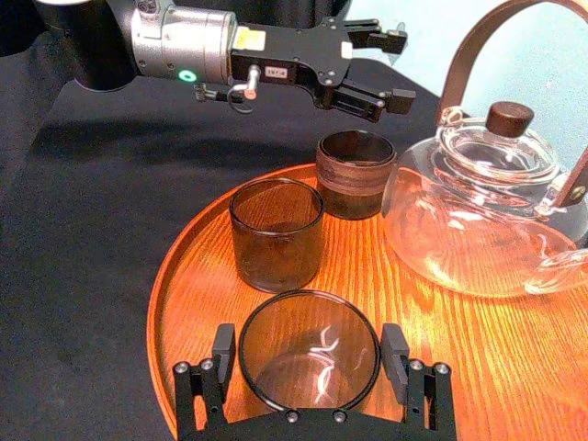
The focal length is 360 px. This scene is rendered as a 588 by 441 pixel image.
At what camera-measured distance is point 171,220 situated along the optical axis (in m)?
0.332

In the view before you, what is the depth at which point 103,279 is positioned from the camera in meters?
0.276

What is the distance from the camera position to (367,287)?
0.269 metres

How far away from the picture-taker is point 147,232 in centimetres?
31.9

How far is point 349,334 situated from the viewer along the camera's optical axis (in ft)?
0.622

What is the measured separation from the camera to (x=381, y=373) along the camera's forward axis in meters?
0.207

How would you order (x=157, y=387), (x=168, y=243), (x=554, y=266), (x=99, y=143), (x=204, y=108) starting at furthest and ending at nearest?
(x=204, y=108), (x=99, y=143), (x=168, y=243), (x=554, y=266), (x=157, y=387)

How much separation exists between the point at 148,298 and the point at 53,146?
0.991 feet

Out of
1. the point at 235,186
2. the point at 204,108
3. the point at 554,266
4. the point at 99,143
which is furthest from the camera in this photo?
the point at 204,108

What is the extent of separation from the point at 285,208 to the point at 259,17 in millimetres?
761

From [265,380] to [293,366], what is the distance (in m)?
0.017

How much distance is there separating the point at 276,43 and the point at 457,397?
28.3 centimetres

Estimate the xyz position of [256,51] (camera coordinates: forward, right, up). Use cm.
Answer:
(28.7, -3.1, 13.9)

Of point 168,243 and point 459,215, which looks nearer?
point 459,215

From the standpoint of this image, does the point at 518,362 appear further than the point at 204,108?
No

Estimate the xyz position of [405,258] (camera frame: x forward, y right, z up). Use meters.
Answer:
(0.272, 0.082, -0.025)

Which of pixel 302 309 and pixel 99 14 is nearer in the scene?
pixel 302 309

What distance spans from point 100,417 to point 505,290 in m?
0.259

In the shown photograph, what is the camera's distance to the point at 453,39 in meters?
0.556

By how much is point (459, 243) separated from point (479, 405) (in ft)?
0.317

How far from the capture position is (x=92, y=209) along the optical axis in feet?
1.130

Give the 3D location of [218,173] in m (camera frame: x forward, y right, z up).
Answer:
(0.399, -0.086, 0.058)

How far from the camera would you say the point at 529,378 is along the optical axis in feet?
0.701
